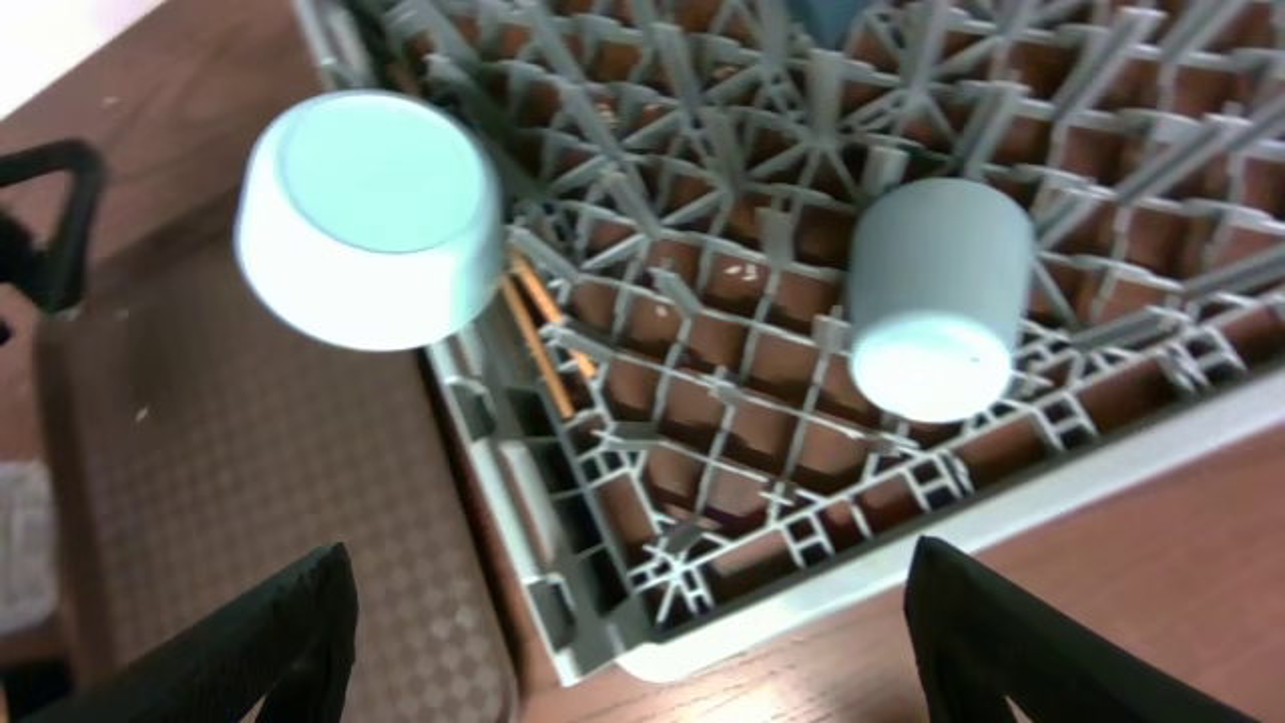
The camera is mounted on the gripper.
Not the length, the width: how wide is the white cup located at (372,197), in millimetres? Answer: 104
